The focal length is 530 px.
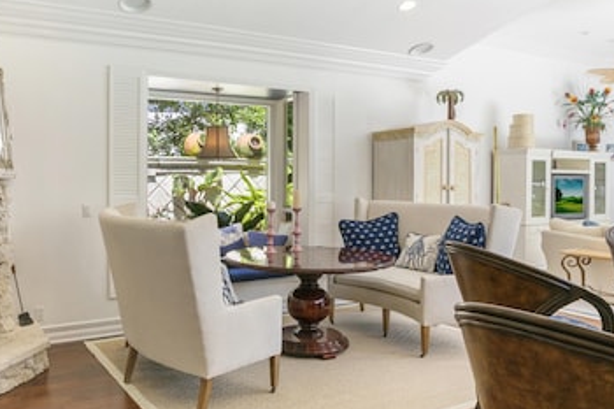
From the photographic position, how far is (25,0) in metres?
3.55

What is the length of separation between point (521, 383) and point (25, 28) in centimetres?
392

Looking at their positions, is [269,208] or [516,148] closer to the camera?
[269,208]

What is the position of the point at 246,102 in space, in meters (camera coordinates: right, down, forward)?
(-0.68, -1.11, 5.79)

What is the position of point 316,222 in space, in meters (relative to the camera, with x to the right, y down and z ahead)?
(0.07, 0.17, 5.29)

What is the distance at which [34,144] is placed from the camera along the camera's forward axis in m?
3.76

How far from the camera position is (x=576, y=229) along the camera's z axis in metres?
5.33

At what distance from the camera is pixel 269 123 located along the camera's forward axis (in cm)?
593

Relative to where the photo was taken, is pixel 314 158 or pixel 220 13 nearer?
pixel 220 13

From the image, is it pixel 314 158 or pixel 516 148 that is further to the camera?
pixel 516 148

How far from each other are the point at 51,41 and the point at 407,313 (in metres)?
3.32

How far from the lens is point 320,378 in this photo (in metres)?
3.38

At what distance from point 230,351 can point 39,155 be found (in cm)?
221

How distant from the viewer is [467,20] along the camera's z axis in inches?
202

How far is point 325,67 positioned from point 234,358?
11.0ft

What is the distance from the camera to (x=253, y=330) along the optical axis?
291cm

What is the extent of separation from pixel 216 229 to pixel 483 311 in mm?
1769

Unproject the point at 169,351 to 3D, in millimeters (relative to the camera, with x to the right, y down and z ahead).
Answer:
(-757, 802, 2835)

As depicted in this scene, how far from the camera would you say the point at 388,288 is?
414 centimetres

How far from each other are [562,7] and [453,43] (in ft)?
3.59

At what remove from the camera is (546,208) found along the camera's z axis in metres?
6.66

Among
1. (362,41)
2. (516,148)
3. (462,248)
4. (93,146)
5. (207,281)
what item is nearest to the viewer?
(462,248)

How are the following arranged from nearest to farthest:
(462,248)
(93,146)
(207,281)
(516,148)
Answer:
(462,248), (207,281), (93,146), (516,148)
